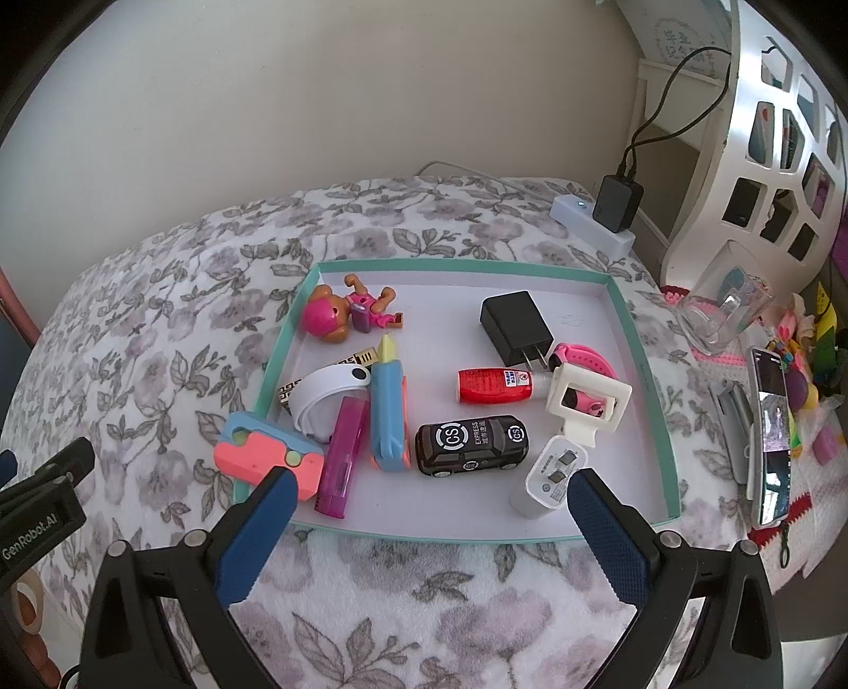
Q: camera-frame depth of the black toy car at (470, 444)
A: Around 18.9 cm
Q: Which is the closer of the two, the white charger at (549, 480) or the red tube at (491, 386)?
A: The white charger
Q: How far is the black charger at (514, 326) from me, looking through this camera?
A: Around 24.0 cm
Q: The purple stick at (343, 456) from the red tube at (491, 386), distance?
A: Around 10.9 cm
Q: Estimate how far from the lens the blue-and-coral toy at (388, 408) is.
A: Around 19.2 cm
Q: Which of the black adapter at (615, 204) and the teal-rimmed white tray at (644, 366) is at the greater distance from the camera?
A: The black adapter
